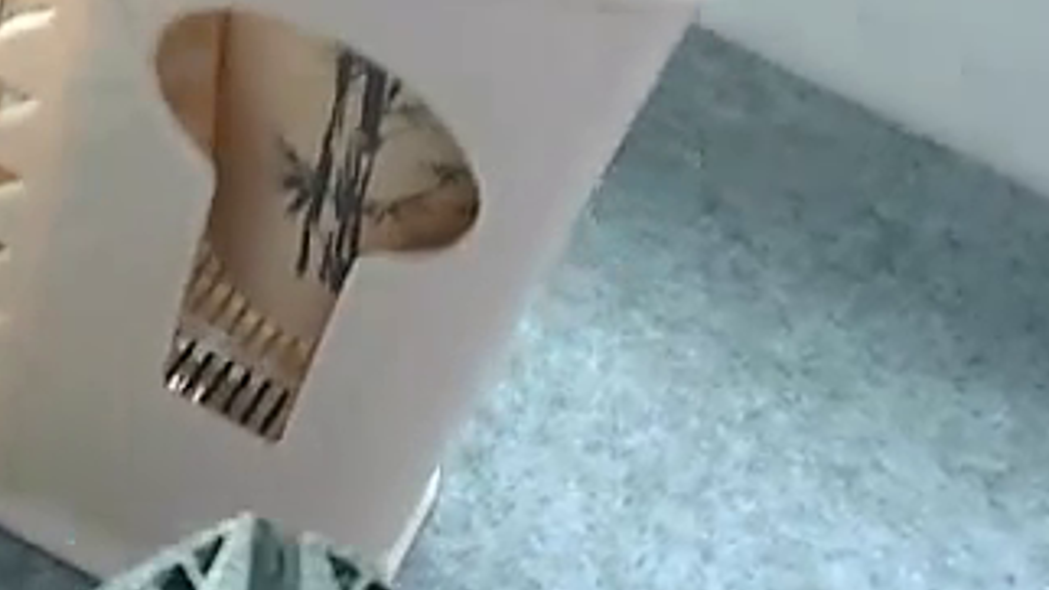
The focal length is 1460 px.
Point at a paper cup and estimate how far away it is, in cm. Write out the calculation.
Pixel: (340, 167)
Edges: (225, 52), (374, 254)
Apparent span = √((374 − 225)² + (254 − 52)²) = 251 px
True span ≈ 3.6 cm
Distance = focal length × true span / apparent span = 1460 × 3.6 / 251 = 20.9 cm
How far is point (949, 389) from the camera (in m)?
0.393
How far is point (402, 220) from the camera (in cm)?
20.6
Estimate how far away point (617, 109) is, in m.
0.182
